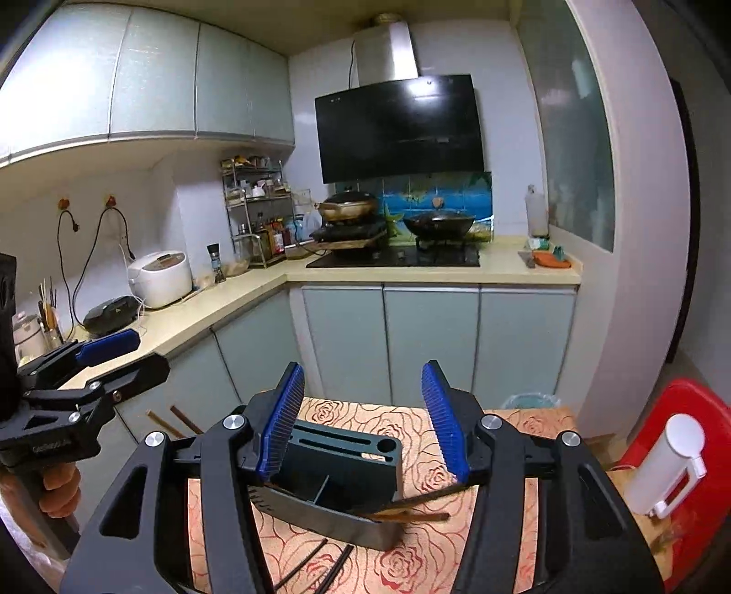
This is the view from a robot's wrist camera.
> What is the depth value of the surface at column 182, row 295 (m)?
About 1.005m.
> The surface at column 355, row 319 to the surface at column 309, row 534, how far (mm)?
Around 919mm.
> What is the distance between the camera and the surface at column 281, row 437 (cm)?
The camera is 8.3cm from the surface at column 281, row 437.
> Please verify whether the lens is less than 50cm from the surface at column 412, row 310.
No
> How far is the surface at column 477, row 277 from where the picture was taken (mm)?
About 928mm.
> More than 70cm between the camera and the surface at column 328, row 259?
Yes
